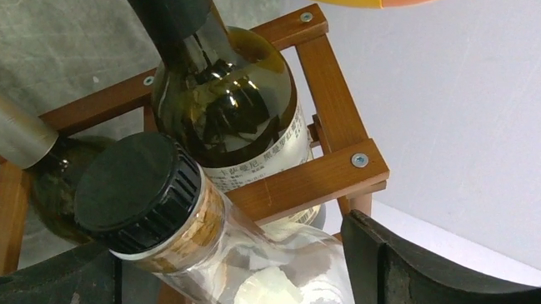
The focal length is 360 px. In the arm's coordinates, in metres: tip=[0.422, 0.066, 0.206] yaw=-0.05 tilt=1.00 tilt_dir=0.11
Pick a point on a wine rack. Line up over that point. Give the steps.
Wine rack: pixel (302, 181)
Spot straight below the gripper: (2, 84)
Gap right in the picture ≈ 0.031 m
Gap up in the picture ≈ -0.004 m
Picture right, in the arm's axes = (cos(yaw), sin(yaw)) = (cos(-0.05), sin(-0.05)) = (0.999, -0.050)
Picture up, in the arm's axes = (-sin(yaw), cos(yaw)) = (0.050, 0.999)
Move = gap right × picture right + gap up × picture up = 0.031 × (0.999, -0.050) + (-0.004) × (0.050, 0.999) = (0.031, -0.006) m
Goal = tip + move = (0.422, 0.066) + (0.031, -0.006) = (0.453, 0.060) m
Distance to move = √(0.031² + (-0.006)²) = 0.032 m
Lined up already (within 0.02 m)? 0.032 ≥ 0.02, so no
